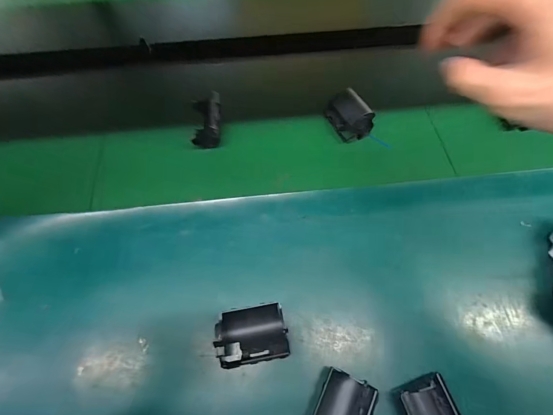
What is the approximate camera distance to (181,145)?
474 mm

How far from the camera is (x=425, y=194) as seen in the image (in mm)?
387

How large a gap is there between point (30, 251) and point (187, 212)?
0.181 m

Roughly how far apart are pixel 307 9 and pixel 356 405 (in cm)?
94.3

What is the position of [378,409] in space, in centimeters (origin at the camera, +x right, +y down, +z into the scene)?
(10.0, 19.7, 29.0)

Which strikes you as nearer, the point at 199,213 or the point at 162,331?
the point at 162,331

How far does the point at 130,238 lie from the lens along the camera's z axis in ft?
1.190

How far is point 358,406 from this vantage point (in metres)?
0.288

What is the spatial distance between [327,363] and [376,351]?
0.178ft

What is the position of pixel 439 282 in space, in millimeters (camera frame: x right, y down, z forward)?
(193, 89, 351)

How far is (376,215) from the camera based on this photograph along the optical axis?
0.378 meters

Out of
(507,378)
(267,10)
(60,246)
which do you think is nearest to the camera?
(507,378)

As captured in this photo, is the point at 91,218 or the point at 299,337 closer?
the point at 299,337

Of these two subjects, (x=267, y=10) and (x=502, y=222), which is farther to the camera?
(x=267, y=10)

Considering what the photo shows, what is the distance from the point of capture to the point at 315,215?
1.249 feet

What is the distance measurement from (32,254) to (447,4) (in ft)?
1.496

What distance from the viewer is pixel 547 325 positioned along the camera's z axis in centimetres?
32.3

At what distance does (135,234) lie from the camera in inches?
14.35

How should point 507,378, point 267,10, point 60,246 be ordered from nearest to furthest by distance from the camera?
point 507,378 < point 60,246 < point 267,10

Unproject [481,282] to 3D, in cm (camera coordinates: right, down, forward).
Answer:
(24.4, 8.9, 35.2)

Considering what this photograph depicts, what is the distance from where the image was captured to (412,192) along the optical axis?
0.387 m

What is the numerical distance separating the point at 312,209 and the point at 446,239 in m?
0.171

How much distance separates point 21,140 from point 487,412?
823 mm
